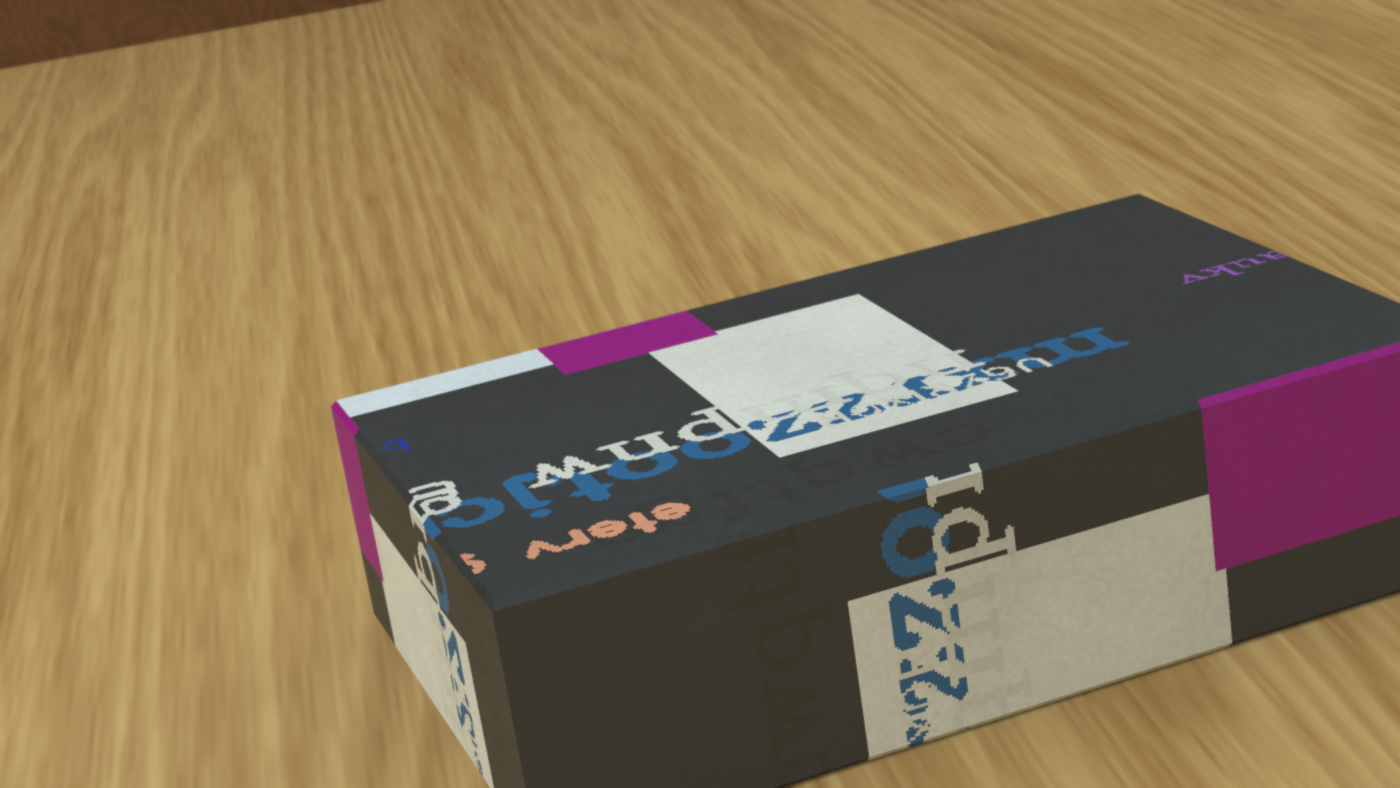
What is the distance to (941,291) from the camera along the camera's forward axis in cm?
34.4

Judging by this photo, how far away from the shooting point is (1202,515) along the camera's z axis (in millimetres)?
299

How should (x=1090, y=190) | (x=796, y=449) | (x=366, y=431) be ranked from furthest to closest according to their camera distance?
(x=1090, y=190) → (x=366, y=431) → (x=796, y=449)

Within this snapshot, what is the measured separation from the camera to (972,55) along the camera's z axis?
1.950 ft

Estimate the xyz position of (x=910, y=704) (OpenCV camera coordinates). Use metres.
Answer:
(0.023, 0.035, 0.293)

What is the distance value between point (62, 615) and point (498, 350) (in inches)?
4.13

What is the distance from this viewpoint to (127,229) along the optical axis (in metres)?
0.559

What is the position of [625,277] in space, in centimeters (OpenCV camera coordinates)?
(-1.4, -2.1, 47.6)

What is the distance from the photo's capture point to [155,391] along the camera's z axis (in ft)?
1.489

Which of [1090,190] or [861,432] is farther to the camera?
[1090,190]

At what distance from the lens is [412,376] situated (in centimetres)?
44.1

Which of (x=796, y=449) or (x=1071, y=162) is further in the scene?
(x=1071, y=162)

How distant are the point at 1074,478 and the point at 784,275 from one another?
176 mm

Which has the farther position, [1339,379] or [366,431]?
[366,431]

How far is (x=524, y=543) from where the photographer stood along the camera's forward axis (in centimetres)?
28.5

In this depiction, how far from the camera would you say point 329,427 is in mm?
424

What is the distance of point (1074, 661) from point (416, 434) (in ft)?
0.279

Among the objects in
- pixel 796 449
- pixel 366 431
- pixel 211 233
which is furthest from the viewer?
pixel 211 233

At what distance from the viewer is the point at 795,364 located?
326 mm

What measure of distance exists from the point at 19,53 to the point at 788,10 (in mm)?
230

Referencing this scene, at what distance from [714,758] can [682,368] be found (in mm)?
62

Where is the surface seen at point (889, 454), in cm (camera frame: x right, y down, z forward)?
(2.1, 0.7, 29.4)

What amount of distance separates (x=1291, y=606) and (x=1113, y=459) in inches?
1.28
